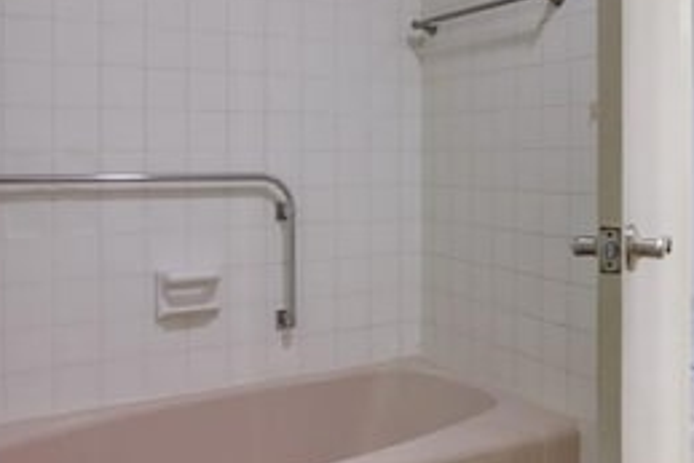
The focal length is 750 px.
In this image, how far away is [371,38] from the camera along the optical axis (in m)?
2.49

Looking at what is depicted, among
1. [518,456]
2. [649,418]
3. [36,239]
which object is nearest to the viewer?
[649,418]

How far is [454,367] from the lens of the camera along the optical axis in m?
2.45

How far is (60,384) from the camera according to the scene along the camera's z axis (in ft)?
7.44

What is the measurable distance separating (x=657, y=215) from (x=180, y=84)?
1504 mm

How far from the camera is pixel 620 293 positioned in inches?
40.4

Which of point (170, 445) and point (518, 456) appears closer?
point (518, 456)

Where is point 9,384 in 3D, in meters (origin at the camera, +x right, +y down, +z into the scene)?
(-0.83, 0.38, 2.22)

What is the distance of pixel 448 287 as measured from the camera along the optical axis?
2.48m

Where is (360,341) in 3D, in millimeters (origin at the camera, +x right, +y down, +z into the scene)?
(70, 352, 2574)

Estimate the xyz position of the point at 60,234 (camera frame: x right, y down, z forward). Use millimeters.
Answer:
(-737, -9, 2242)

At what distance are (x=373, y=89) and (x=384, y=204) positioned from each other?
0.39 meters

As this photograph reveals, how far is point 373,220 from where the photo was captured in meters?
2.56

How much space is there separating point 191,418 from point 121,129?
839mm

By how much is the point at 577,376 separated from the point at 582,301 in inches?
7.7

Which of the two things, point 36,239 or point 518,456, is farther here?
point 36,239

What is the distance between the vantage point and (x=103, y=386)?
7.58 ft

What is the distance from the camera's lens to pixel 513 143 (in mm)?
2111

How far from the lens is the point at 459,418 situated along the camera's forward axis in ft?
7.40

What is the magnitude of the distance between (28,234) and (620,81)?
1.72 m

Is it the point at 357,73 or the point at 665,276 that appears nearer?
the point at 665,276

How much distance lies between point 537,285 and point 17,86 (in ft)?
4.84

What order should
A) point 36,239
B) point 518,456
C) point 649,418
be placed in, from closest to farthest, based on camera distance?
point 649,418 < point 518,456 < point 36,239
